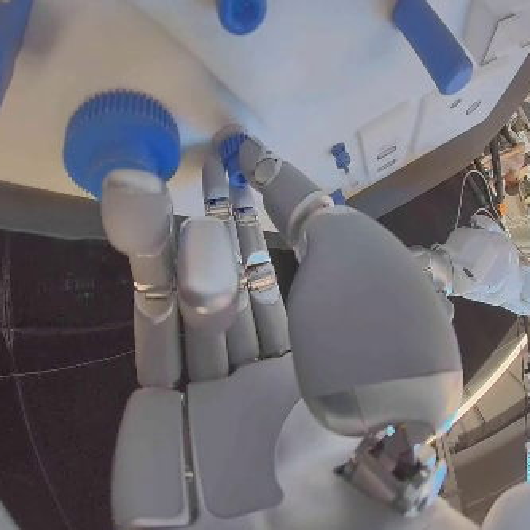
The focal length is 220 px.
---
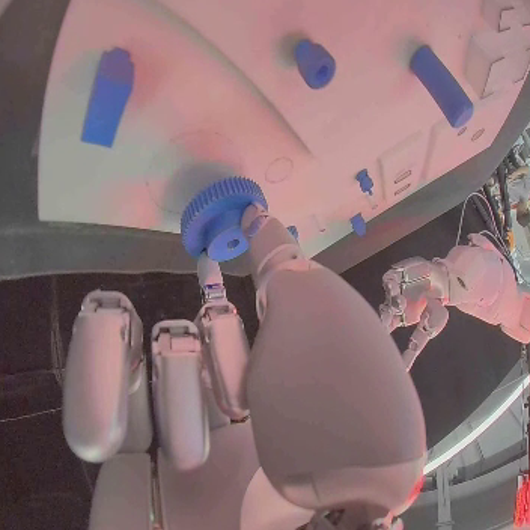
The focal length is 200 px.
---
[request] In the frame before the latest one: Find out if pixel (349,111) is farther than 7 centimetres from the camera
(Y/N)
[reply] Y
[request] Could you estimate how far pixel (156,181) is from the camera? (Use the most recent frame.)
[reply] 11.4 centimetres
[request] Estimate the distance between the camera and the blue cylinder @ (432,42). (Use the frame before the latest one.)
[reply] 4.4 centimetres
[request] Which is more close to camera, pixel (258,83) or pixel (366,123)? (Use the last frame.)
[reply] pixel (258,83)
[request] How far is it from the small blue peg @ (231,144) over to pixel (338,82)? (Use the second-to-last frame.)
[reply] 6.5 centimetres
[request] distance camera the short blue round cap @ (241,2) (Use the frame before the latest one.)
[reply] 3.7 centimetres
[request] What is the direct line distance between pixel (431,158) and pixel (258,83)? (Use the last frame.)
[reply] 24.6 centimetres
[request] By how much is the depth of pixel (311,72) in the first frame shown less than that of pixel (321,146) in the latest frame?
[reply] 4.9 centimetres
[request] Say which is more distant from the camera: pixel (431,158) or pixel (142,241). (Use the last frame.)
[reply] pixel (431,158)
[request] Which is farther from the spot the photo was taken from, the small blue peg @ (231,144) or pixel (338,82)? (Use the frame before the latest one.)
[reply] the small blue peg @ (231,144)
